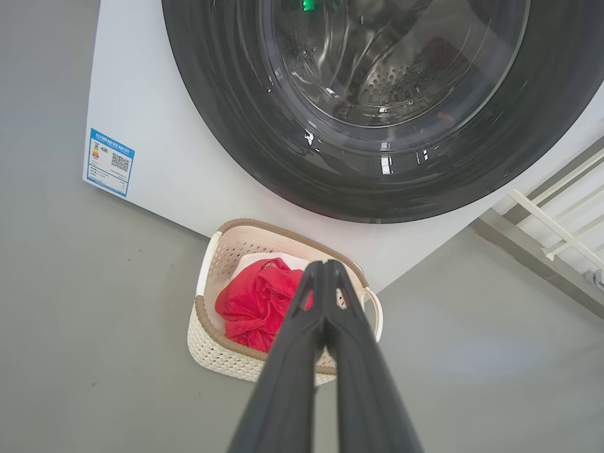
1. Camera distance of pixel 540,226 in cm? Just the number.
141.6
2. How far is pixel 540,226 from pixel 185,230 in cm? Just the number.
163.0
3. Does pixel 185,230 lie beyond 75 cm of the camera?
No.
